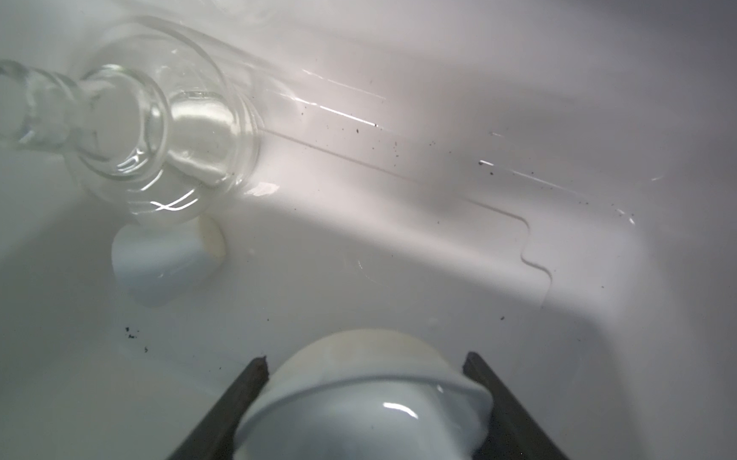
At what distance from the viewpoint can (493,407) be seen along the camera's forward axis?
0.077 m

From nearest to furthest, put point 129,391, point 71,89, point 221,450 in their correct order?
point 221,450 < point 71,89 < point 129,391

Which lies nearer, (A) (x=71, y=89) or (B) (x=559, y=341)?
(A) (x=71, y=89)

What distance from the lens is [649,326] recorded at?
0.521ft

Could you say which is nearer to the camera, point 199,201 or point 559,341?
point 199,201

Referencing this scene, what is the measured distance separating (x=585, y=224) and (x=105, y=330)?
302mm

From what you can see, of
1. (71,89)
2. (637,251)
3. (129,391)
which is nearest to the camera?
(71,89)

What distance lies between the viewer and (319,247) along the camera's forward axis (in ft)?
0.546

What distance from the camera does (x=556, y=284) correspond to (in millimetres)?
158

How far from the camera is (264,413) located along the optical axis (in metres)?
0.069

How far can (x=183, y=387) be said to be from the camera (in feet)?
0.652

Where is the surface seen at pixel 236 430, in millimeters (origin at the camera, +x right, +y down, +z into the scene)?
(-33, 46, 73)

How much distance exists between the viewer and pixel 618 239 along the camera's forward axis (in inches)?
5.93

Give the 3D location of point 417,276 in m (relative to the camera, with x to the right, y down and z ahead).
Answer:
(0.027, 0.024, 0.164)

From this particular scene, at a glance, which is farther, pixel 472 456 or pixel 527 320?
pixel 527 320

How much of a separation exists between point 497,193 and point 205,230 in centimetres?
15.4

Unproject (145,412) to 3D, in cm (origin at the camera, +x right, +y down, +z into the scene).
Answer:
(-15.9, 12.0, 20.7)

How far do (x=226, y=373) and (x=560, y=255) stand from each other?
210mm

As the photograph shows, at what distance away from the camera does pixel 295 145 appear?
15.5 cm

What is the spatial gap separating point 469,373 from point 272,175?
0.130 metres

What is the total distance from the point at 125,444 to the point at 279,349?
0.148 metres

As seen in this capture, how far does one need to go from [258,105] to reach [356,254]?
0.095 meters

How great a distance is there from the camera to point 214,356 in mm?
189
